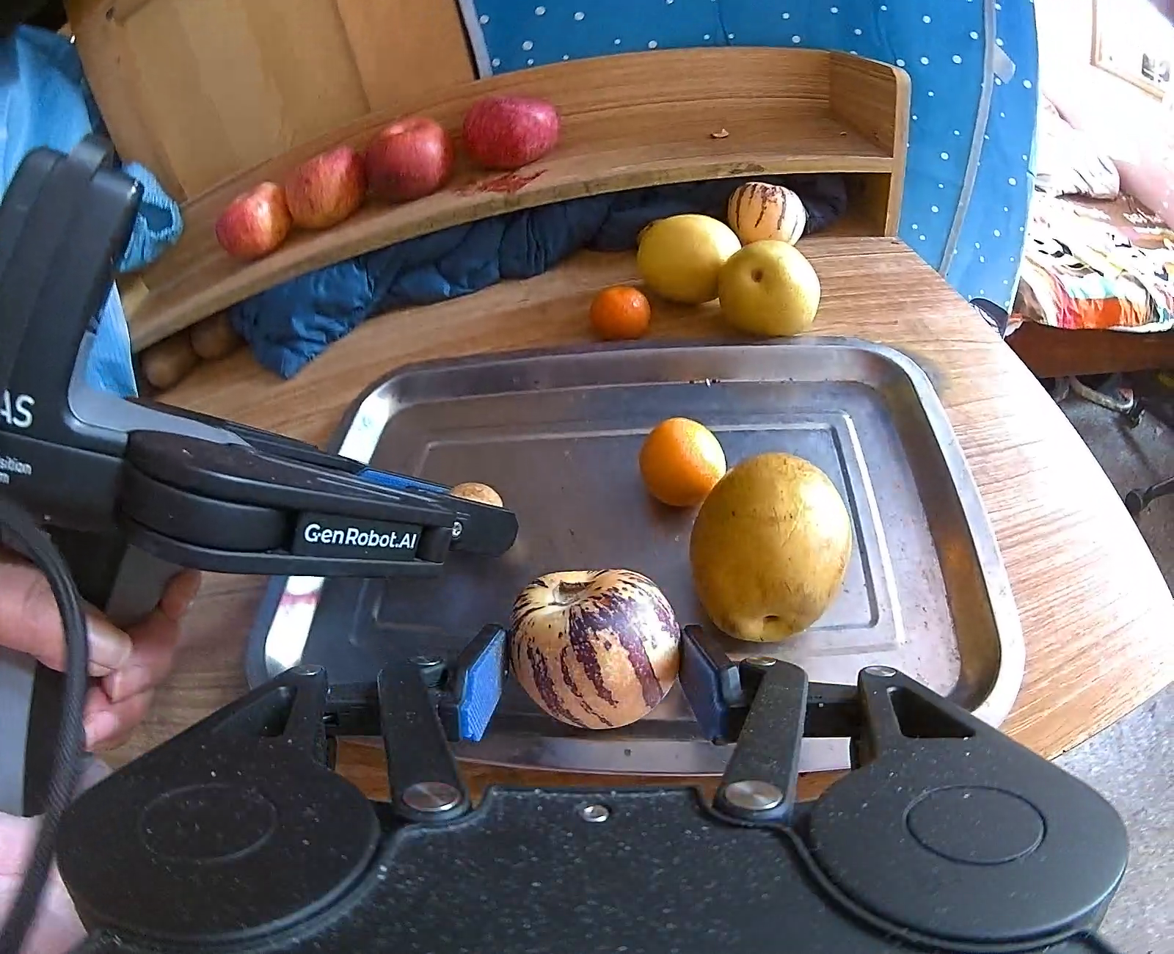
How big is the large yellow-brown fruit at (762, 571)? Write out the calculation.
Physical span ≈ 6.1 cm
Edges: (741, 640), (798, 456)
Span in pixels = √((798 - 741)² + (640 - 456)²) = 193 px
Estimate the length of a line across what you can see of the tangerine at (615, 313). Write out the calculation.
Physical span ≈ 3.5 cm
Edges: (588, 313), (651, 313)
Span in pixels = 651 - 588 = 63 px
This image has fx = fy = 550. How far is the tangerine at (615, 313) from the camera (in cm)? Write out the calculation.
Depth = focal length · physical span / span in pixels = 550 · 3.5 / 63 = 30.6 cm
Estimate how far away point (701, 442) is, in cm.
20.7
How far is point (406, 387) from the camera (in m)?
0.290
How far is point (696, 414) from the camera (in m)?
0.253
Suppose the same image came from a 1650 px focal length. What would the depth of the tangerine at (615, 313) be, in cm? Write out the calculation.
Depth = focal length · physical span / span in pixels = 1650 · 3.5 / 63 = 91.7 cm
